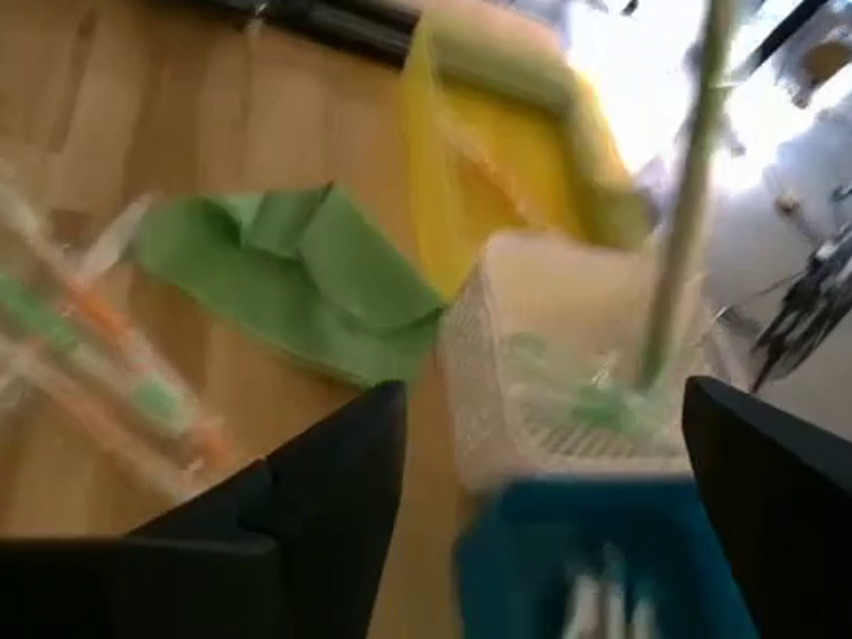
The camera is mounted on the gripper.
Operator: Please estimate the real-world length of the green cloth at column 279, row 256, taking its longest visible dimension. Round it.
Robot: approximately 18 centimeters
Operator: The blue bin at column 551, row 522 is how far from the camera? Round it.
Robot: approximately 39 centimeters
